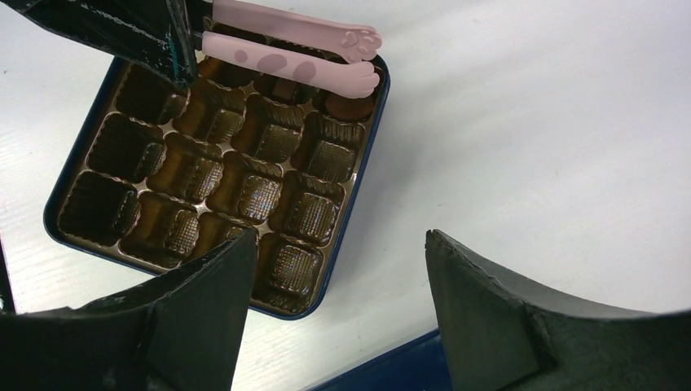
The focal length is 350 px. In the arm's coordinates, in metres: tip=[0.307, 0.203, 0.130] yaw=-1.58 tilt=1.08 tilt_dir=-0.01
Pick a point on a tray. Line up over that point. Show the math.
Tray: at (209, 162)
Spot straight below the gripper: (340, 245)
Gap right in the picture: about -0.102 m
Gap up in the picture: about 0.066 m
Picture right, in the arm's axes = (cos(yaw), sin(yaw)) = (cos(-1.58), sin(-1.58)) = (-0.009, -1.000)
Picture up, in the arm's axes = (-sin(yaw), cos(yaw)) = (1.000, -0.009)
Move = gap right * picture right + gap up * picture up = -0.102 * (-0.009, -1.000) + 0.066 * (1.000, -0.009) = (0.067, 0.101) m
New position = tip + move = (0.307, 0.203) + (0.067, 0.101) = (0.374, 0.304) m
Length of the move = sqrt(0.067^2 + 0.101^2) = 0.121 m
Lined up before moving (within 0.02 m)? 0.121 >= 0.02, so no
